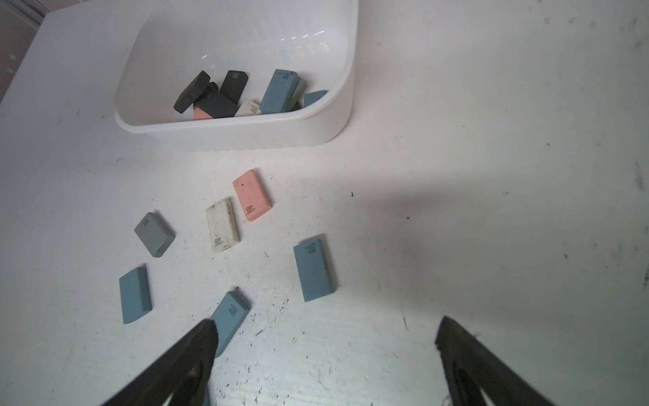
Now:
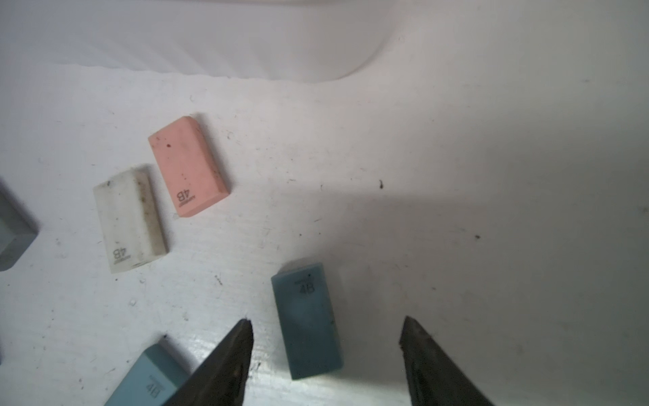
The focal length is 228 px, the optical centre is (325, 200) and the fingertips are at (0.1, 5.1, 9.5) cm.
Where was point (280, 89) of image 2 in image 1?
[297, 151]
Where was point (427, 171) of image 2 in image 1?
[377, 185]
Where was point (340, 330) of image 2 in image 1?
[332, 276]
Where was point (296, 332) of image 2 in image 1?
[306, 275]
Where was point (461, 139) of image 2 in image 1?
[395, 166]
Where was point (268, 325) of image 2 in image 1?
[293, 277]
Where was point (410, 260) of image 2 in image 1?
[370, 234]
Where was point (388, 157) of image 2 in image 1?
[355, 179]
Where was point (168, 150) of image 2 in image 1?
[242, 186]
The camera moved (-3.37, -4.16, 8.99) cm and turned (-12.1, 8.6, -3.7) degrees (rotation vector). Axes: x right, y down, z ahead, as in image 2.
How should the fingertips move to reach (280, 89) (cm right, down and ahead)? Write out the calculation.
In image 1: (297, 151)
Lens distortion: small
Corrected for the turn = (297, 151) rotated by (12.1, -8.6, 3.7) degrees = (263, 92)
Disparity in x = 263 - 280 = -17 px
Pixels from centre = 263 - 325 = -62 px
Depth = (focal length * move right - pixels from centre * move ahead) / disparity = (228 * (-3.37) - (-62) * 8.99) / (-17) = (-768.36 - (-557.38)) / (-17) = -210.98 / (-17) = 12.4 cm
Right of the camera ≈ -2.5 cm
Down from the camera ≈ -5.7 cm
From the fingertips = (right, down, depth) - fingertips = (-2.5, -5.7, 12.4) - (0.1, 5.1, 9.5) = (-2.6, -10.8, 2.9) cm
Between the fingers? no
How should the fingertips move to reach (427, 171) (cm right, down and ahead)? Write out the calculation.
In image 1: (377, 185)
Lens distortion: small
Corrected for the turn = (377, 185) rotated by (12.1, -8.6, 3.7) degrees = (345, 138)
Disparity in x = 345 - 427 = -82 px
Pixels from centre = 345 - 325 = 20 px
Depth = (focal length * move right - pixels from centre * move ahead) / disparity = (228 * (-3.37) - 20 * 8.99) / (-82) = (-768.36 - 179.8) / (-82) = -948.16 / (-82) = 11.6 cm
Right of the camera = (x - centre x) * depth / focal length = (427 - 325) * 11.6 / 228 = 5.2 cm
Down from the camera = (y - centre y) * depth / focal length = (171 - 200) * 11.6 / 228 = -1.5 cm
From the fingertips = (right, down, depth) - fingertips = (5.2, -1.5, 11.6) - (0.1, 5.1, 9.5) = (5.1, -6.6, 2.1) cm
Between the fingers? no
